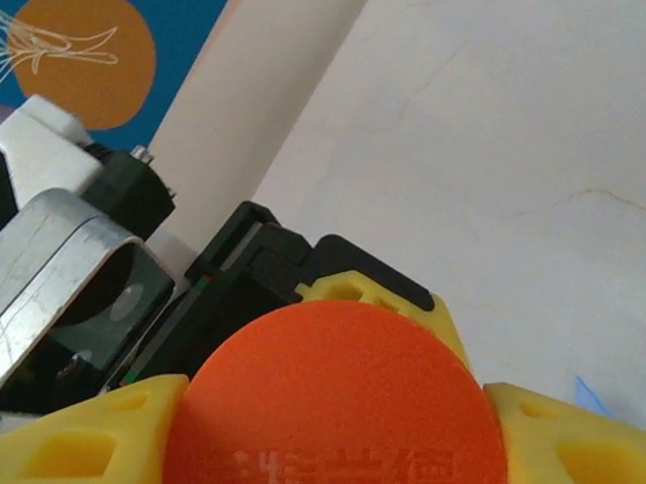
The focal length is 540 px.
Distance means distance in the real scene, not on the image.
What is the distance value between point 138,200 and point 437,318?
0.281ft

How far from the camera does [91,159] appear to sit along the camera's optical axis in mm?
124

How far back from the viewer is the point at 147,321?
131 mm

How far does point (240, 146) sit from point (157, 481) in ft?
2.262

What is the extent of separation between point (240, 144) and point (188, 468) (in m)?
0.684

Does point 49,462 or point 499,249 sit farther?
point 499,249

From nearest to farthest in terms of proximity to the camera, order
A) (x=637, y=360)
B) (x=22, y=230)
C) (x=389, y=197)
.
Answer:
(x=22, y=230) → (x=637, y=360) → (x=389, y=197)

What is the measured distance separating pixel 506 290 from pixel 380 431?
32.3 cm

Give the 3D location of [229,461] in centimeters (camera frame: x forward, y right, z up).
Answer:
(7.1, -1.2, -2.9)

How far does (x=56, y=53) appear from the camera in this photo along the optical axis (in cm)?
58.8

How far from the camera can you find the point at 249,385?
0.249ft

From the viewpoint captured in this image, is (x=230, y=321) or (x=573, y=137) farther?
(x=573, y=137)

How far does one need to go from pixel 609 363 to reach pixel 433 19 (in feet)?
1.247

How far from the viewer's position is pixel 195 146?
0.702 meters

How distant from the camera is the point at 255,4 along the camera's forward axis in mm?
660

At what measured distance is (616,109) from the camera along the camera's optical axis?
35.4cm

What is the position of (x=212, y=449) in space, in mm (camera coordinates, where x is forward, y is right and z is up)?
(72, -15, -27)

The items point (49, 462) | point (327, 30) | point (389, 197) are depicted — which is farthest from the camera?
point (327, 30)

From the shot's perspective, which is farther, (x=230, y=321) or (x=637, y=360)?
(x=637, y=360)

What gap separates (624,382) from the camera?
0.974 feet

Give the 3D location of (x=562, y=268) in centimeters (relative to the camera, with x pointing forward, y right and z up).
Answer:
(34.6, 15.6, -1.7)

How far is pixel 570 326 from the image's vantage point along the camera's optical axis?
1.084ft

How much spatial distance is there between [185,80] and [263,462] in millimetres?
656
